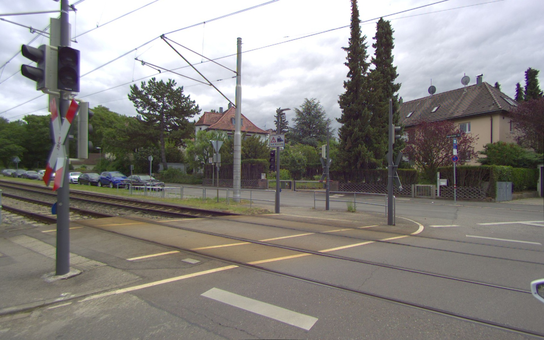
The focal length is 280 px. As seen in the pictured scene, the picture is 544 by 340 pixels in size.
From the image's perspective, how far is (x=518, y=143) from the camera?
2382cm

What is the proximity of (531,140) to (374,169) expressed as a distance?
14.6 meters

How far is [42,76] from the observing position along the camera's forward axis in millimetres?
4080

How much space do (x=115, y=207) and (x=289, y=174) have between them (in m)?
22.4

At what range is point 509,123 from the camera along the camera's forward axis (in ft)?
93.4

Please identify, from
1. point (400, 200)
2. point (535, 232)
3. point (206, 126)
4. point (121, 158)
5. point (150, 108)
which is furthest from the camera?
point (121, 158)

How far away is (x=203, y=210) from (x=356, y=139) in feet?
47.8

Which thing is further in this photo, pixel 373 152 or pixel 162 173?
pixel 162 173

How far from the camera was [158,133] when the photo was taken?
4457 cm

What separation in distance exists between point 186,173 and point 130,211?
97.4ft

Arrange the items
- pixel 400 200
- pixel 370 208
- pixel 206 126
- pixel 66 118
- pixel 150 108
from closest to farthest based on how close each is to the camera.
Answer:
pixel 66 118 < pixel 370 208 < pixel 400 200 < pixel 206 126 < pixel 150 108

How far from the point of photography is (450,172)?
65.0 feet

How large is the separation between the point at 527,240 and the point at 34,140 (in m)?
90.4

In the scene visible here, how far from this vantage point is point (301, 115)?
166 ft

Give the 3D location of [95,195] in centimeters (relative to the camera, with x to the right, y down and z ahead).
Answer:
(-1043, 134, 1628)

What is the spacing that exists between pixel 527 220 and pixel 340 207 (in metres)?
7.02

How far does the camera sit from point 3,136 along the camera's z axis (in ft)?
208

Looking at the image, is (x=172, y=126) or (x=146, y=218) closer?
(x=146, y=218)

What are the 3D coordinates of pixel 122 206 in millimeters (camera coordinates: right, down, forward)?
(-6584, 1422, 12095)

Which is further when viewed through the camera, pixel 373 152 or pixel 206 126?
pixel 206 126

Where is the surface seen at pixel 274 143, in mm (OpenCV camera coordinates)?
(21, -1127, 11477)

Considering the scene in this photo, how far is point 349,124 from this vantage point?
2228 cm

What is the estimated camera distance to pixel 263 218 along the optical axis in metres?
8.92
